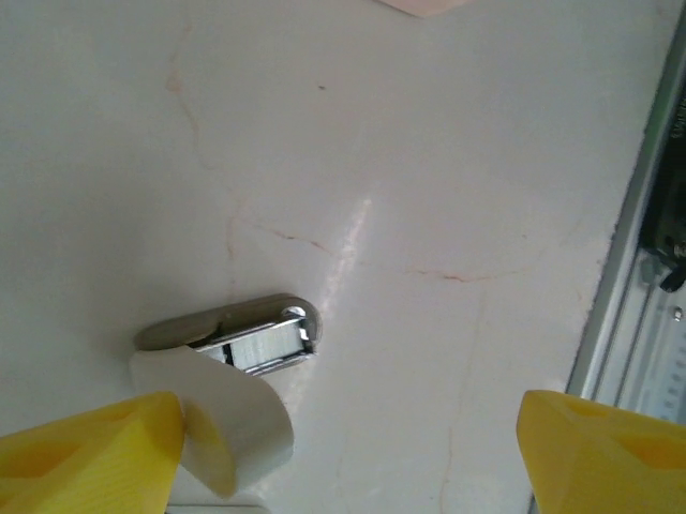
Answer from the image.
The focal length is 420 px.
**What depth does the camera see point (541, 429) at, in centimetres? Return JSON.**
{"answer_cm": 8.3}

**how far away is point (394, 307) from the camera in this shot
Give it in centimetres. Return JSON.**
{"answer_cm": 19.3}

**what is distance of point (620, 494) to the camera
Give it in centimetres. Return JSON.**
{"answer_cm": 6.1}

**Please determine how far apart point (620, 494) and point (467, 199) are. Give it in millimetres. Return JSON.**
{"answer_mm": 162}

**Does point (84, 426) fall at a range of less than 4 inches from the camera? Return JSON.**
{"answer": true}

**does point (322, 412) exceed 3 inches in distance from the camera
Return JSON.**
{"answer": true}

